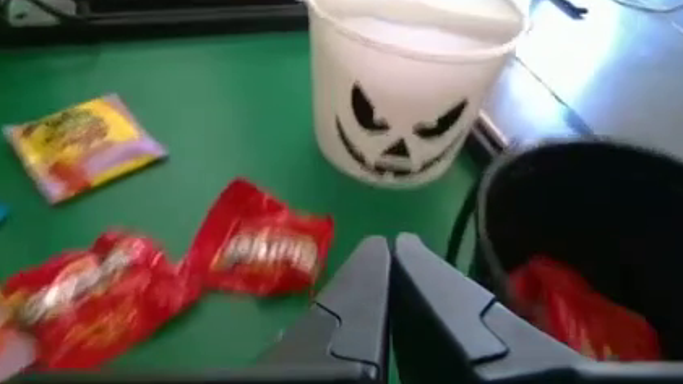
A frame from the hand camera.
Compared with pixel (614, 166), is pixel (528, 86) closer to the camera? No.
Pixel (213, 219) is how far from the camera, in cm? 32.0 centimeters.
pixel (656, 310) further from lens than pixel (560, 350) Yes.
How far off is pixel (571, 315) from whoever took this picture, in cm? 26.2 centimeters.
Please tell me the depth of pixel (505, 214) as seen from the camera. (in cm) 25.1 centimeters.
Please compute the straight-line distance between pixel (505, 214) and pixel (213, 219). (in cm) 17.0 centimeters.
